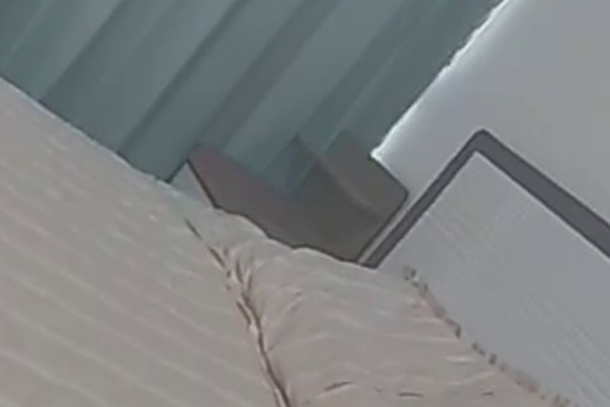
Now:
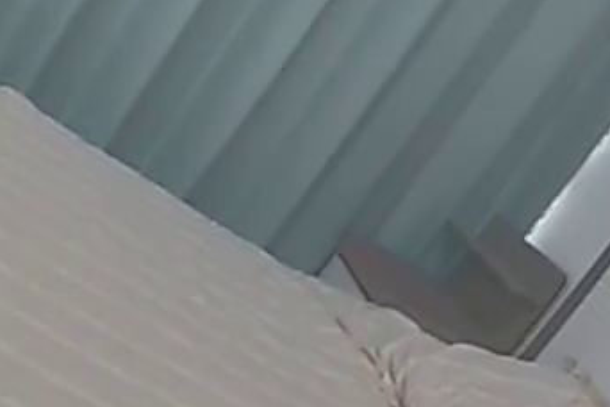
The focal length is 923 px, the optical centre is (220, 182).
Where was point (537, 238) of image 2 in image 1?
[382, 153]
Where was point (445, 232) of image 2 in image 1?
[292, 145]
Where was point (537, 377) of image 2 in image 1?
[378, 283]
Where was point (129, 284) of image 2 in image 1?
out of view
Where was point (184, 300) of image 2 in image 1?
[40, 193]
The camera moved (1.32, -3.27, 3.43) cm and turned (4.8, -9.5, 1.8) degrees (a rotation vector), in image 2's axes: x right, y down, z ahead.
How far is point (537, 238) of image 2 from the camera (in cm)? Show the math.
Match in image 1: (382, 153)
Lens distortion: too large to triangulate
Estimated depth ≈ 198.5 cm
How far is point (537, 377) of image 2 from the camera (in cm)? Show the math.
Match in image 1: (378, 283)
Lens distortion: too large to triangulate
Estimated depth ≈ 145.9 cm
